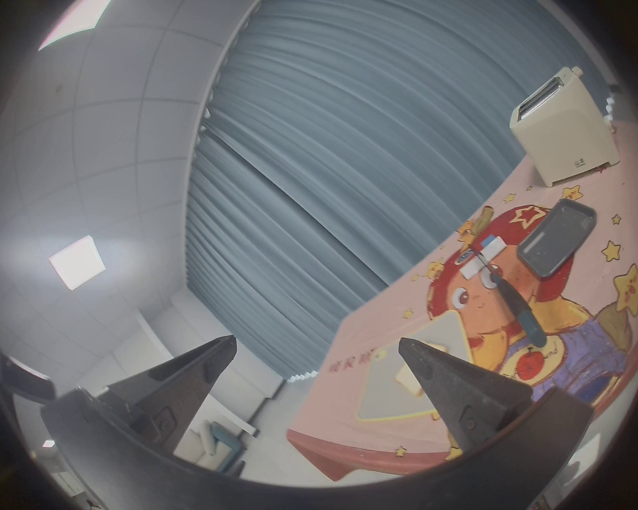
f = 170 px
**Question:** Find out if the surface at 426,329 is farther than 10 cm from the camera
**Answer:** Yes.

**Question:** What's the distance from my viewpoint to the surface at 296,182?
**Answer:** The depth is 118.5 cm.

**Question:** What distance separates the surface at 224,381 from the camera?
**Answer:** About 259.0 cm from the camera.

**Question:** Judging from the image, how far is the surface at 296,182 from the surface at 426,329?
**Answer:** 117.0 cm or so.

**Question:** Is the gap between the camera and the surface at 235,258 smaller than 260 cm?
**Answer:** Yes.

**Question:** How far is the surface at 376,216 from where the picture was taken?
**Answer:** The surface at 376,216 sits about 108.1 cm away.

**Question:** Measure the surface at 446,252 to the surface at 376,216, straight line.
**Answer:** They're about 66.6 cm apart.

**Question:** Tell me the distance from the camera to the surface at 322,188.
**Answer:** Roughly 109.7 cm from the viewpoint.

